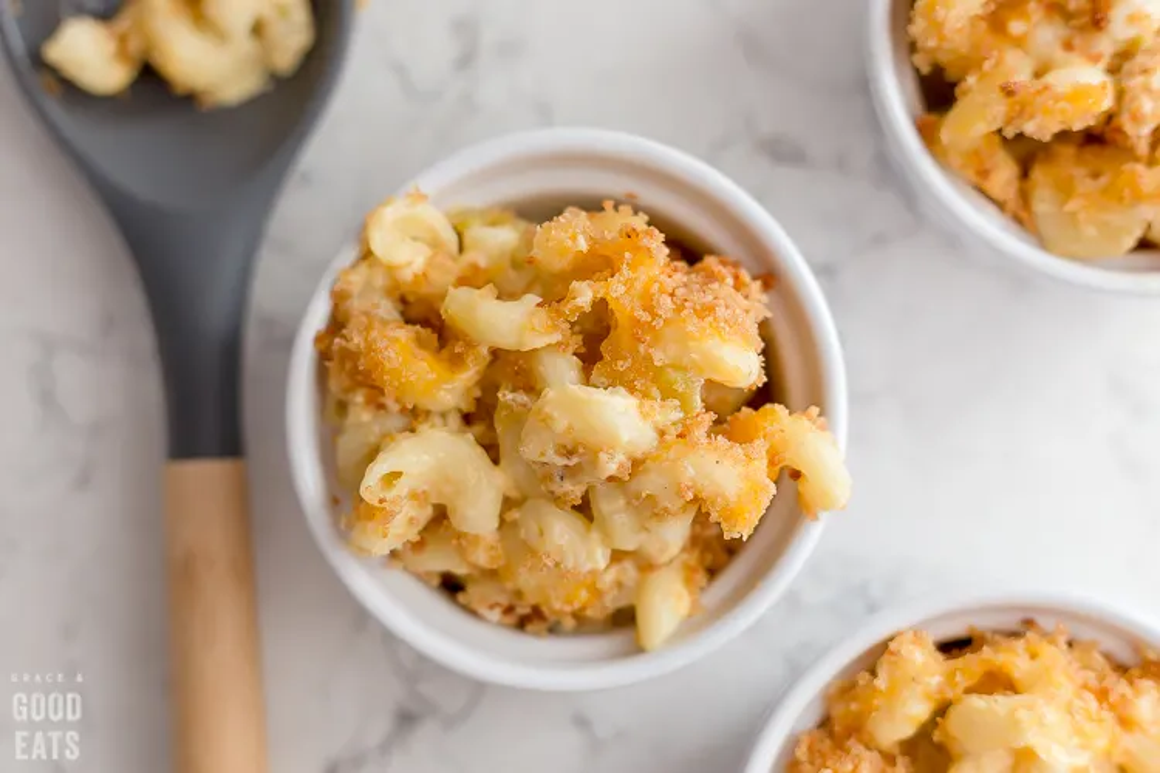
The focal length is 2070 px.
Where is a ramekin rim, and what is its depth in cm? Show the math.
Position in the image: (633, 662)
Opposite edges: (475, 676), (689, 156)
Span in the image = √((689 - 475)² + (676 - 156)²) = 562 px
Physical span ≈ 8.8 cm
Depth = focal length × physical span / span in the image = 2070 × 8.8 / 562 = 32.4 cm
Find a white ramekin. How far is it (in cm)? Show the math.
Position in the image: (792, 374)
Opposite edges: (486, 681), (685, 156)
Span in the image = √((685 - 486)² + (681 - 156)²) = 561 px
Physical span ≈ 8.9 cm
Depth = focal length × physical span / span in the image = 2070 × 8.9 / 561 = 32.8 cm
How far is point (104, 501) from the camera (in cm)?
36.6
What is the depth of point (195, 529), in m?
0.347
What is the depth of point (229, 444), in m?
0.351
